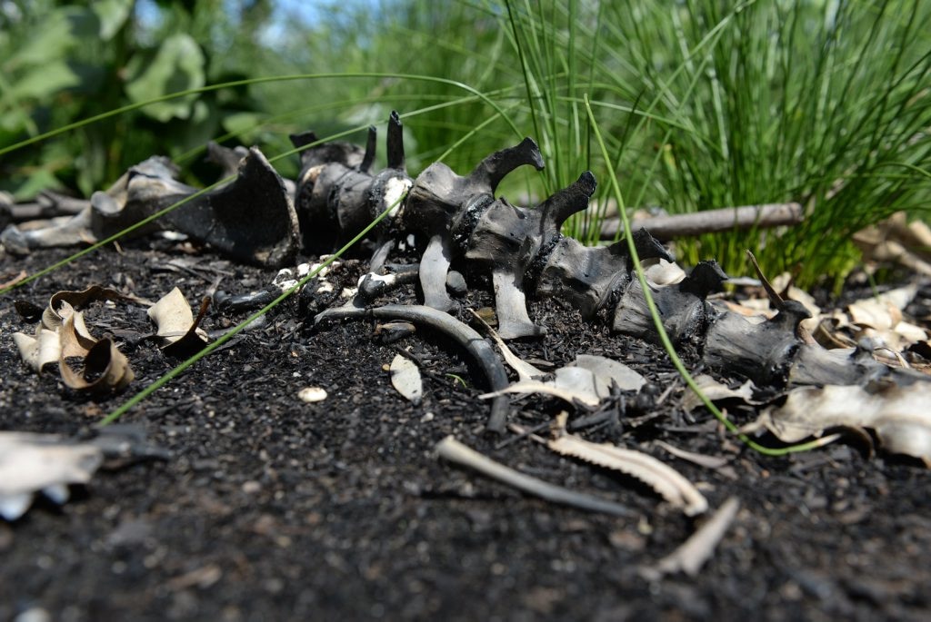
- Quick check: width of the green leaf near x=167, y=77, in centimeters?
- For the green leaf near x=167, y=77, the width is 6.4 centimeters.
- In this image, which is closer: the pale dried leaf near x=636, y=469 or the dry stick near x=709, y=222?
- Out of the pale dried leaf near x=636, y=469 and the dry stick near x=709, y=222, closest to the camera is the pale dried leaf.
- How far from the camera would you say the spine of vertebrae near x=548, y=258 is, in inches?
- The z-distance from the camera to the spine of vertebrae near x=548, y=258 is 20.8 inches.
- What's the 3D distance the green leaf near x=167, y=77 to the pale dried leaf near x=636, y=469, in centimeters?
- The Euclidean distance from the green leaf near x=167, y=77 to the pale dried leaf near x=636, y=469 measures 56.7 centimeters.
